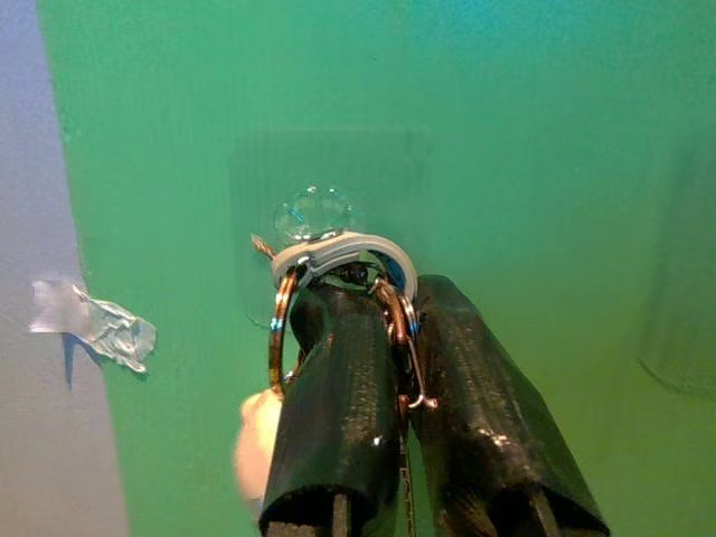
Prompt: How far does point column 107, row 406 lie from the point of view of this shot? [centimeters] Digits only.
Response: 17.3

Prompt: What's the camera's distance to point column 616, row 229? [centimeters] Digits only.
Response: 9.2

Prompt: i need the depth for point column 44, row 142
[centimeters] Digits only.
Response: 14.6

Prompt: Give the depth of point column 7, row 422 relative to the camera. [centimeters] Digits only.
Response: 20.4

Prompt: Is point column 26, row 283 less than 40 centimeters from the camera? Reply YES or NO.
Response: YES

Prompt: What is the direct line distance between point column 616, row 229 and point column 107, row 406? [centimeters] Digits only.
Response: 18.0

